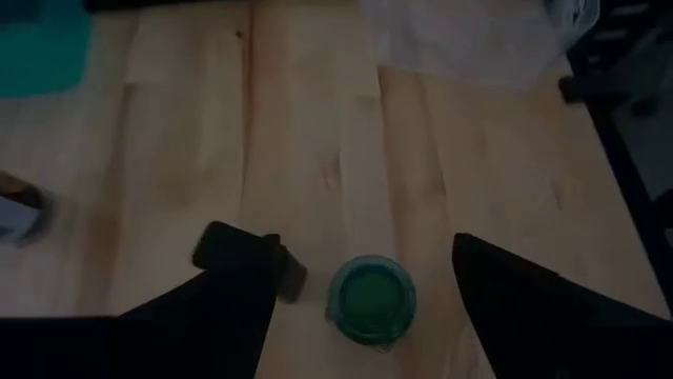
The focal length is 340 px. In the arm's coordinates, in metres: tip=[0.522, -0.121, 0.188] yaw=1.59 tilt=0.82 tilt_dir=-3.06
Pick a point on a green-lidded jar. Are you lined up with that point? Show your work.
Green-lidded jar: pixel (372, 291)
Where the gripper would land if it went straight down: (368, 293)
Gap right in the image ≈ 0.002 m
Gap up in the image ≈ 0.001 m
Image right, in the arm's axes = (cos(yaw), sin(yaw)) = (cos(1.59), sin(1.59)) = (-0.019, 1.000)
Image up, in the arm's axes = (-sin(yaw), cos(yaw)) = (-1.000, -0.019)
Move = gap right × image right + gap up × image up = 0.002 × (-0.019, 1.000) + 0.001 × (-1.000, -0.019) = (-0.001, 0.002) m
New position = tip + move = (0.522, -0.121) + (-0.001, 0.002) = (0.521, -0.119) m
Distance to move = √((-0.001)² + 0.002²) = 0.002 m
Lined up (within 0.02 m)? 0.002 < 0.02, so yes
